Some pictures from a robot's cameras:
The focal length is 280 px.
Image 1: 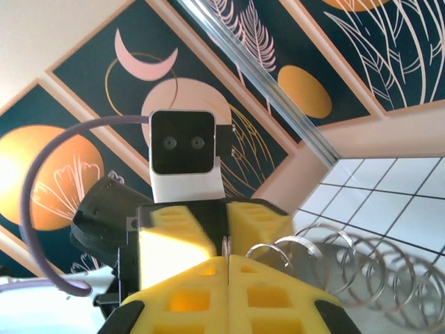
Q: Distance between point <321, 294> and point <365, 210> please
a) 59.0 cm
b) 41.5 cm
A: a
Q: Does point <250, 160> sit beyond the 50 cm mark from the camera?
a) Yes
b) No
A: a
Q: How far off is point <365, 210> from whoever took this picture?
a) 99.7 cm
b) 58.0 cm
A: b
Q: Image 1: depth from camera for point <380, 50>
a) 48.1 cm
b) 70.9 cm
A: a
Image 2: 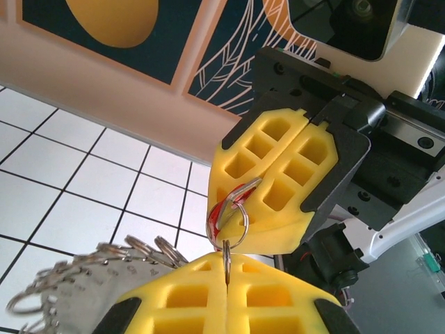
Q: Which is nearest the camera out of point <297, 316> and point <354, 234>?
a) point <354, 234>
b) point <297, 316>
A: b
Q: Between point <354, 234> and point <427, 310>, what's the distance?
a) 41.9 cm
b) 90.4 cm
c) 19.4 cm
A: a
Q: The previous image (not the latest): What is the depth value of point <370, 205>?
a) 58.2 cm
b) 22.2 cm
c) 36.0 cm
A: a
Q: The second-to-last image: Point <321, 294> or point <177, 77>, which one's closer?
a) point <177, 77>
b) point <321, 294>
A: b
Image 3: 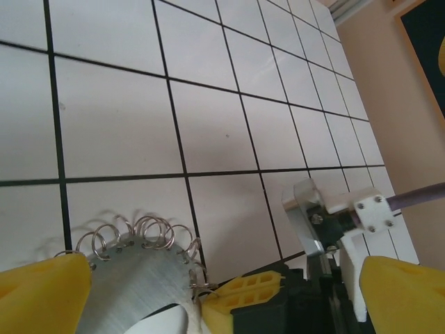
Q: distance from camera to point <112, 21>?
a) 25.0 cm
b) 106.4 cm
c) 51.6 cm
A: a
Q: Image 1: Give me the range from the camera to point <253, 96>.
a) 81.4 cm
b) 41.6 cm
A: a
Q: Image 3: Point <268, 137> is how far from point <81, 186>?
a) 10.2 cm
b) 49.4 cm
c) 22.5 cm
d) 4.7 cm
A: c
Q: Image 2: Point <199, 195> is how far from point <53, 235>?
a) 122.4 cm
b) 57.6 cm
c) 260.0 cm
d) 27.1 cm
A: d
